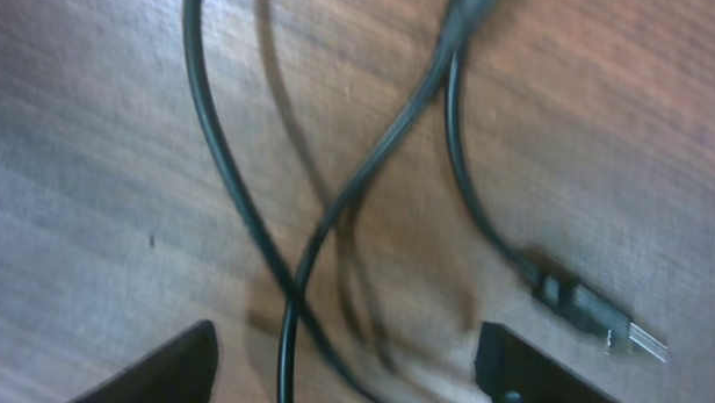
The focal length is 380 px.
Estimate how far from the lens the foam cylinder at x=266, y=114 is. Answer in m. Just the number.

foam cylinder not visible

